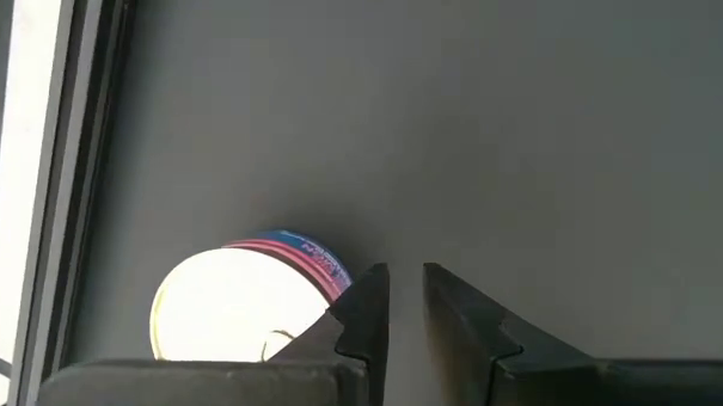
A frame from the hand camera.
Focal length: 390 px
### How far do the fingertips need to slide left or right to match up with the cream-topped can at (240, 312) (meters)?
Looks like 0.061 m to the left.

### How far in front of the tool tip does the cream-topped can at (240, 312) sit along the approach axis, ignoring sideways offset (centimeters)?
3.5 cm along the approach axis.

